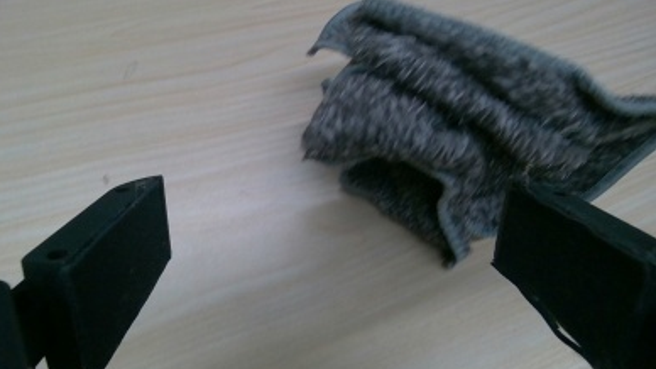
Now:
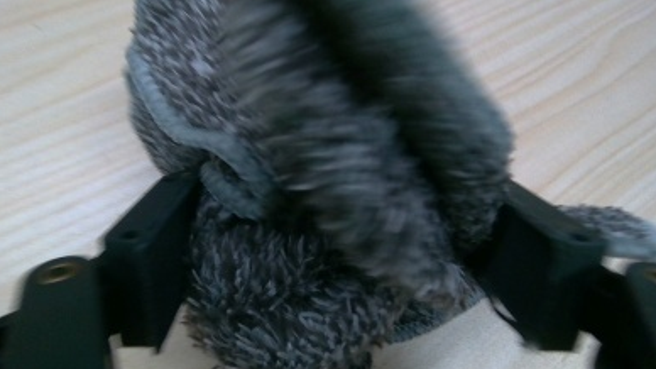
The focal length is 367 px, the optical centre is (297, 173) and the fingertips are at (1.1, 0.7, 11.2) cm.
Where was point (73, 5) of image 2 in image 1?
[274, 21]
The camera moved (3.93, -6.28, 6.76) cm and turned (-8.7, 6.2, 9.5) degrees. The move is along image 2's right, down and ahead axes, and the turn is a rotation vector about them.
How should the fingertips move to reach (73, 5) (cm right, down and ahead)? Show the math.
Match in image 1: (274, 21)
Lens distortion: small
Without the rotation = (274, 21) rotated by (8.7, -6.2, -9.5) degrees = (198, -42)
Parallax in x = 198 − 73 = 125 px
Pixels from centre = 198 − 297 = -99 px
Depth = (focal length × move right − pixels from centre × move ahead) / parallax = (367 × 3.93 − (-99) × 6.76) / 125 = (1442.31 − (-669.24)) / 125 = 2111.55 / 125 = 16.9 cm
Right of the camera = (x − centre x) × depth / focal length = (73 − 297) × 16.9 / 367 = -10.3 cm
Down from the camera = (y − centre y) × depth / focal length = (5 − 173) × 16.9 / 367 = -7.7 cm
Offset = (right, down, depth) − fingertips = (-10.3, -7.7, 16.9) − (1.1, 0.7, 11.2) = (-11.4, -8.4, 5.7) cm
If I closed now, would that point be between the fingertips? no
